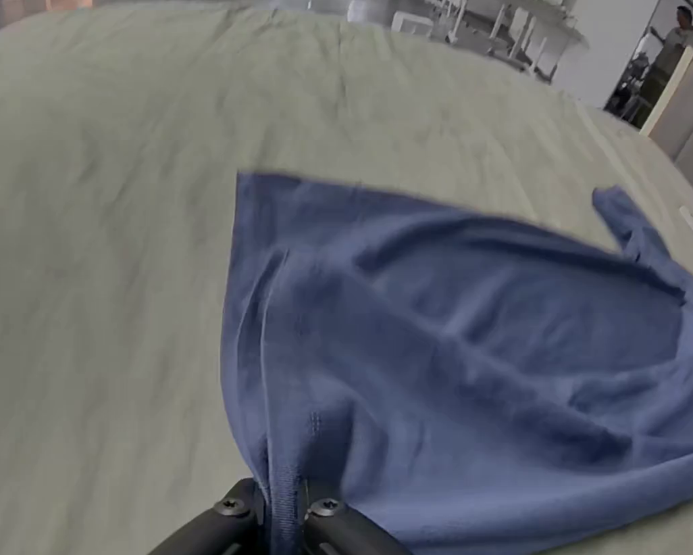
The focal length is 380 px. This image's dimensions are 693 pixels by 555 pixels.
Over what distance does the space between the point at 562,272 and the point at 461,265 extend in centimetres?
10.8

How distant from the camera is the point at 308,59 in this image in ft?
1.81

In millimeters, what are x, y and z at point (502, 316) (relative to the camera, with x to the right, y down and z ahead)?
(116, 27, 271)

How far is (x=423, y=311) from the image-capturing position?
25.6cm

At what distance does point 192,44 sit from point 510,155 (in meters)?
0.52

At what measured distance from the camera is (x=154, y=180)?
0.961 feet

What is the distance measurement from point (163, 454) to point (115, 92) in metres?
0.43

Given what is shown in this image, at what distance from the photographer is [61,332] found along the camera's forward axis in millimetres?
188

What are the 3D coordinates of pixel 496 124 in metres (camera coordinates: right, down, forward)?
(0.243, -0.243, 0.564)

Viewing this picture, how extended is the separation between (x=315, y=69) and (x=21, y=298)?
500 mm

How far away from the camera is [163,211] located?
272 millimetres

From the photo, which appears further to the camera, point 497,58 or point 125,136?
point 497,58

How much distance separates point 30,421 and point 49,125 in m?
0.34

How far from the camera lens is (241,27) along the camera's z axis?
0.64 meters

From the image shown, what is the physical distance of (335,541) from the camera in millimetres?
70

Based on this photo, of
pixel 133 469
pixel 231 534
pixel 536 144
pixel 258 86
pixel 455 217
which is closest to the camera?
pixel 231 534

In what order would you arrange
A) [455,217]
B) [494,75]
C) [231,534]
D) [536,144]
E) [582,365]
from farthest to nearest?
[494,75], [536,144], [455,217], [582,365], [231,534]

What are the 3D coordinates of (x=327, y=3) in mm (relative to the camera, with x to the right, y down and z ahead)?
(-73, -2707, 3209)

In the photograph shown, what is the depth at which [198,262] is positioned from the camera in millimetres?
249

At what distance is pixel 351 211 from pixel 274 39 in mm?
496

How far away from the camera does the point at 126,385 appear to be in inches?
7.16

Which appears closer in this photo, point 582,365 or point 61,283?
point 61,283
